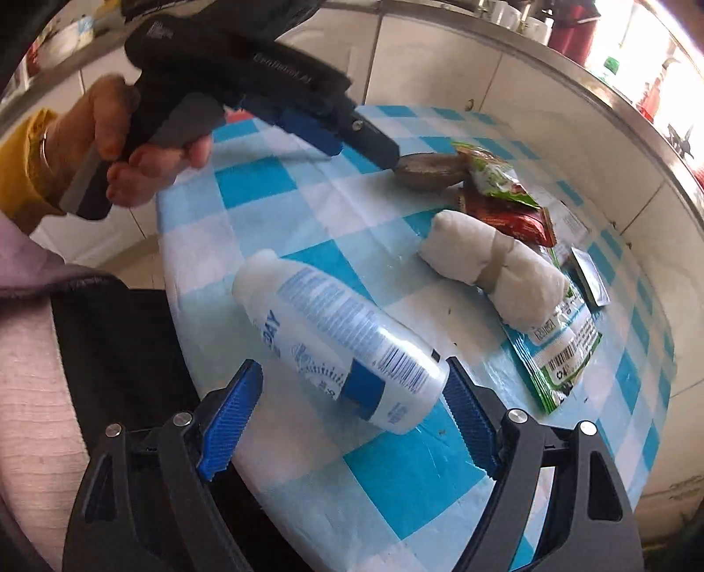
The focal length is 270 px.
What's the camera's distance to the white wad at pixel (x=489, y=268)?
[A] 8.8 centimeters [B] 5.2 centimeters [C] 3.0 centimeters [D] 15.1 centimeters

D

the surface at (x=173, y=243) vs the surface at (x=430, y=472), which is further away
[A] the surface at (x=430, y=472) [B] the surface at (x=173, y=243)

B

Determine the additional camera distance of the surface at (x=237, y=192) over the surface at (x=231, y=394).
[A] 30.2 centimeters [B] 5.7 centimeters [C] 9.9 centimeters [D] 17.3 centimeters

C

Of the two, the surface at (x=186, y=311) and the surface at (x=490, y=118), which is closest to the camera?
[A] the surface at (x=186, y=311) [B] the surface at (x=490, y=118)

A

